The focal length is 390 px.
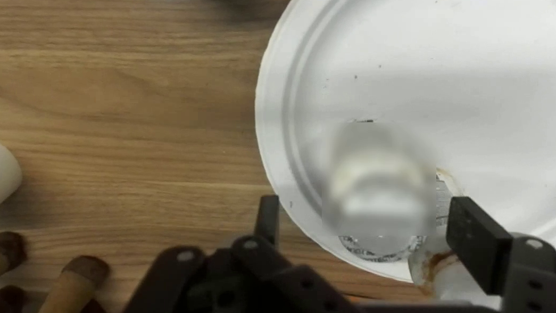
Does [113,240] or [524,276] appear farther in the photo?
[113,240]

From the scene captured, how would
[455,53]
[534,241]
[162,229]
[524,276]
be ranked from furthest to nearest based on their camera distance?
[162,229]
[455,53]
[534,241]
[524,276]

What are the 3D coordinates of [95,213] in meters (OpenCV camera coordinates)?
(-0.134, 0.042, 0.294)

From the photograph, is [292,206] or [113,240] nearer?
[292,206]

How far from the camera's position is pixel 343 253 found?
0.819 ft

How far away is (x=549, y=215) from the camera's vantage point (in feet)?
0.74

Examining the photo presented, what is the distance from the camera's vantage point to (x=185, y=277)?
103 millimetres

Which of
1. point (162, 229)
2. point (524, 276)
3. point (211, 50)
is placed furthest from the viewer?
point (162, 229)

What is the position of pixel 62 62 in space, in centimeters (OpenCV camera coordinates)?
(-13.3, -5.8, 24.8)

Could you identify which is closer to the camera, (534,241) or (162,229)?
(534,241)

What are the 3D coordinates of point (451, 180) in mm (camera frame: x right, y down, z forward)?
(104, 15, 229)

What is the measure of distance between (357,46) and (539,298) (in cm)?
16.0

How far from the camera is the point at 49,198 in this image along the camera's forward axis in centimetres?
29.4

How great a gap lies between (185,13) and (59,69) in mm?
92

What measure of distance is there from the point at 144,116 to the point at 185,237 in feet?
0.31

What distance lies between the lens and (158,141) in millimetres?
261

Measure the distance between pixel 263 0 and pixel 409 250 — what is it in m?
0.15

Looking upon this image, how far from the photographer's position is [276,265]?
0.10 meters

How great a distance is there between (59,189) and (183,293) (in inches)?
9.22

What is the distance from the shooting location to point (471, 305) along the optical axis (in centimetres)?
9.4

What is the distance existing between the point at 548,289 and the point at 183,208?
232 mm

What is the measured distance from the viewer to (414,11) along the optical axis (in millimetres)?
203

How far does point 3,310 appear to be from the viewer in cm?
32.2
